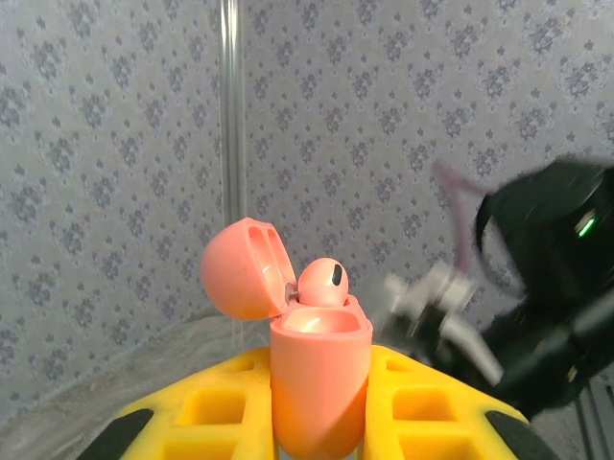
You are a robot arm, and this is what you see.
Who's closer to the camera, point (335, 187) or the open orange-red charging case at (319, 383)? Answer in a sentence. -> Looking at point (335, 187) and the open orange-red charging case at (319, 383), the camera sits closer to the open orange-red charging case at (319, 383).
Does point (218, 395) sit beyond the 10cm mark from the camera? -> nope
